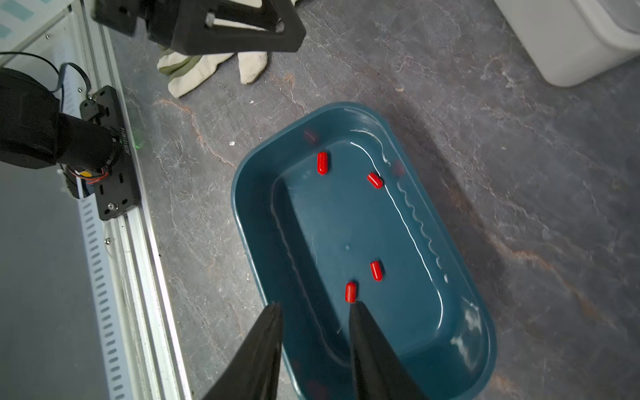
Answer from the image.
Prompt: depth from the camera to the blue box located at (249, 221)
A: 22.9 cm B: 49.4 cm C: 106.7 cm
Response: A

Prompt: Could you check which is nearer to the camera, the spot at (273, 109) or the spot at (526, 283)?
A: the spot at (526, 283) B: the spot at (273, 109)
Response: A

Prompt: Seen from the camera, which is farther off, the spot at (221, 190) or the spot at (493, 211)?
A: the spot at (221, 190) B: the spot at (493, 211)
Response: A

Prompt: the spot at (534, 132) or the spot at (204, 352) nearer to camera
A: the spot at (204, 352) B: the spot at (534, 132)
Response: B

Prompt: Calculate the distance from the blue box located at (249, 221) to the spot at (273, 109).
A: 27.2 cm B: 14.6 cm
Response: B

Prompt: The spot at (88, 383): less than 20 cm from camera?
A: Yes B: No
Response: B

